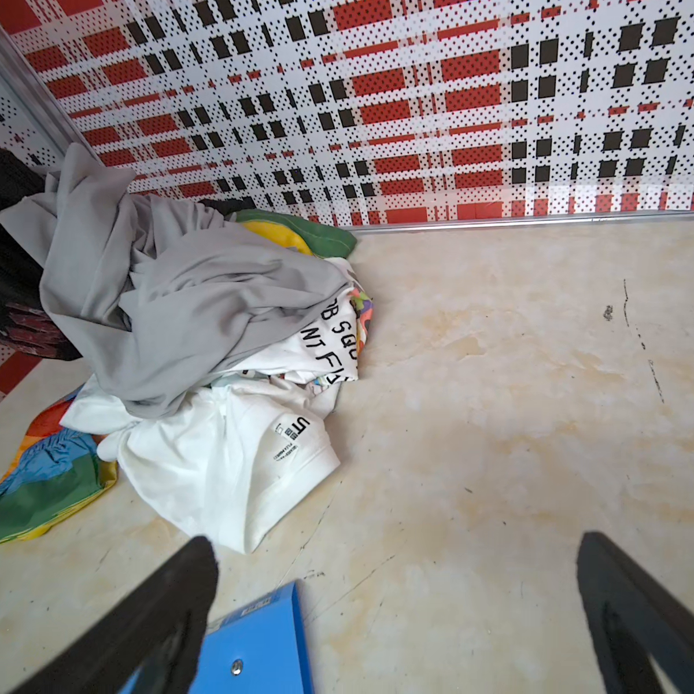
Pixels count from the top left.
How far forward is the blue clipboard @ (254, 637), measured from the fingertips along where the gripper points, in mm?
87 mm in the pointing direction.

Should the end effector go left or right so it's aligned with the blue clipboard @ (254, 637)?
That's left.

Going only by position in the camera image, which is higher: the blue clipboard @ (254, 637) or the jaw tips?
In the camera image, the jaw tips appear higher than the blue clipboard @ (254, 637).

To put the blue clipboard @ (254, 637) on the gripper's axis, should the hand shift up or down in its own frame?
Go down.

